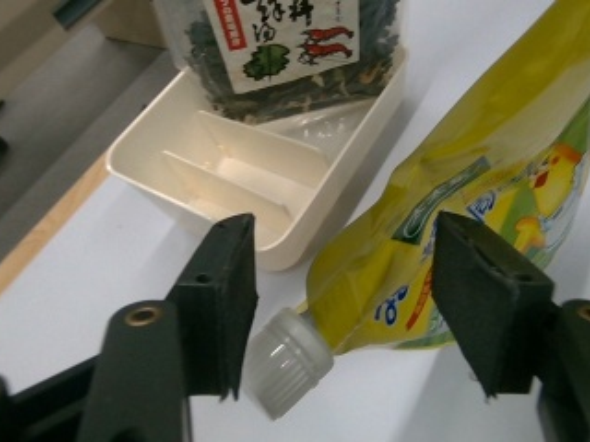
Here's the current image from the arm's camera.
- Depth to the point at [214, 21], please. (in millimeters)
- ~258 millimeters
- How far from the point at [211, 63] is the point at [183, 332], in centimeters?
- ~25.3 centimeters
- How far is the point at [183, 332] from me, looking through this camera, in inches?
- ~2.9 inches
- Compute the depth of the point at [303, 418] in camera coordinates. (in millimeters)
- ~248 millimeters
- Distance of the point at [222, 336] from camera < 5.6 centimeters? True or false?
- false
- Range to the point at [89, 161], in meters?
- ~1.435 meters
